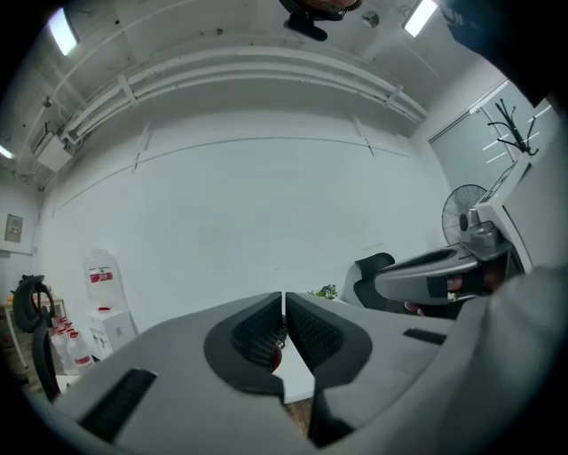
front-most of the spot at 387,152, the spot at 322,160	the spot at 322,160
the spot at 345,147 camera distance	48.7 in
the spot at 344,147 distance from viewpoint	48.8 in
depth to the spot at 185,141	38.8 in
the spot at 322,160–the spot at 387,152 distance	43.2 in
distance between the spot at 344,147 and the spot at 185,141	63.2 in
